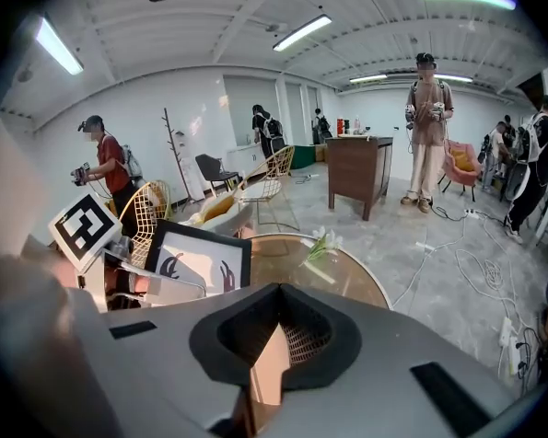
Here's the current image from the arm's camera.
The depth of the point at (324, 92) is 3.9 metres.
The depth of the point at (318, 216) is 1.4 metres.
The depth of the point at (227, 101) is 2.6 metres.
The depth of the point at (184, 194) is 2.7 metres.
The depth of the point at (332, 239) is 0.4 metres.
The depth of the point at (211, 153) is 2.8 metres.
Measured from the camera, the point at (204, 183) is 2.8 metres away.
